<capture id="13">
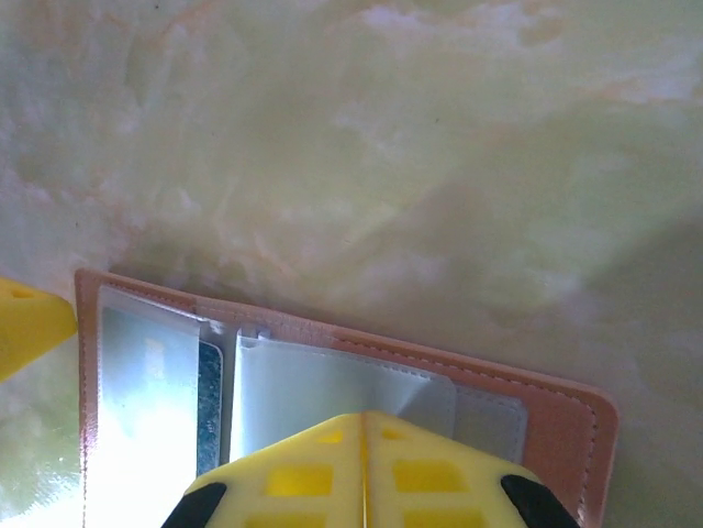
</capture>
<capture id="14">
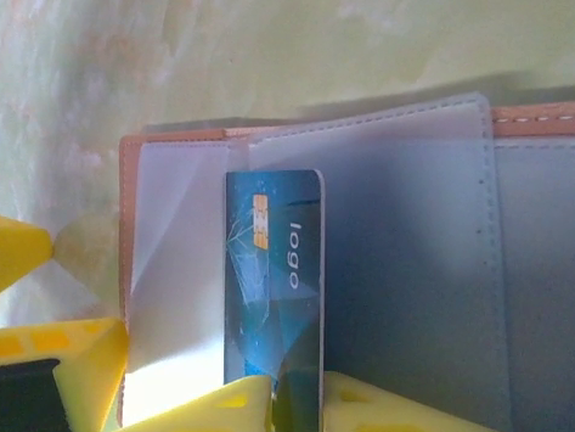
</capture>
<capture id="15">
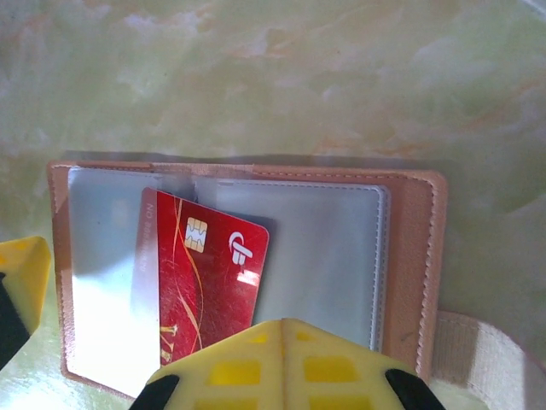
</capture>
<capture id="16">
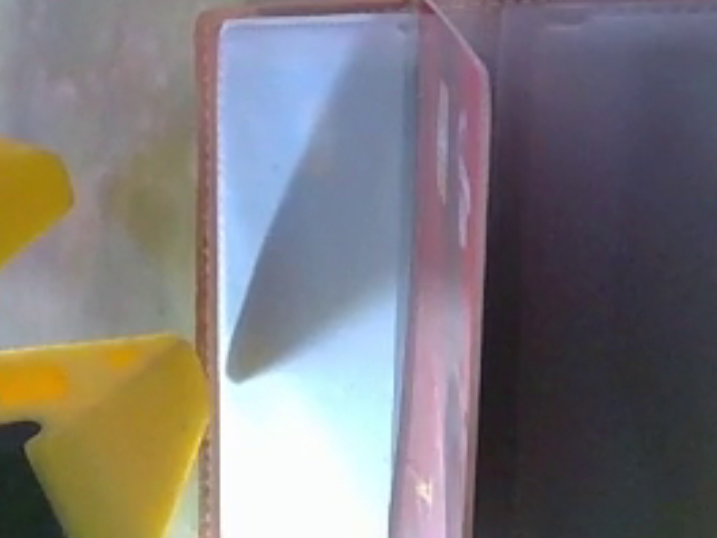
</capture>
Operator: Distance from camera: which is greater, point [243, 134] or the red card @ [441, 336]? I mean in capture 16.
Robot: point [243, 134]
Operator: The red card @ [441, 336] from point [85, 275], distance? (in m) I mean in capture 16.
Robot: around 0.156 m
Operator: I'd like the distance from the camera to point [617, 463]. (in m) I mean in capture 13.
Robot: around 0.077 m
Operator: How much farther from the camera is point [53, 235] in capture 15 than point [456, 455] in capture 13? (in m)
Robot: 0.086 m
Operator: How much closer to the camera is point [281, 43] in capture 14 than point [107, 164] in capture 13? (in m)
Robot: 0.022 m
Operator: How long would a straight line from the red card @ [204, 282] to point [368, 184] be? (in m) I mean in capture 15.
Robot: around 0.068 m
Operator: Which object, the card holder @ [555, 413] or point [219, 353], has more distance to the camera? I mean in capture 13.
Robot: point [219, 353]
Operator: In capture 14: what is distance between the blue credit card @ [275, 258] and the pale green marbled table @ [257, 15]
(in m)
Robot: around 0.071 m
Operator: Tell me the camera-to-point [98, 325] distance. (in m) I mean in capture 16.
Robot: around 0.255 m
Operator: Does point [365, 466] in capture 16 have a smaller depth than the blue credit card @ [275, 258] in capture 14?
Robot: no
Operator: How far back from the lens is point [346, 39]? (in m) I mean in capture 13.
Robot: around 0.096 m
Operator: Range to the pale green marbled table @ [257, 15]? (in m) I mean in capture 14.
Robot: around 0.127 m
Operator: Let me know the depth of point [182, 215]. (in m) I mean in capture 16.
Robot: around 0.211 m
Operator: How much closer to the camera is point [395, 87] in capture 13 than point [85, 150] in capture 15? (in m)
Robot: 0.056 m
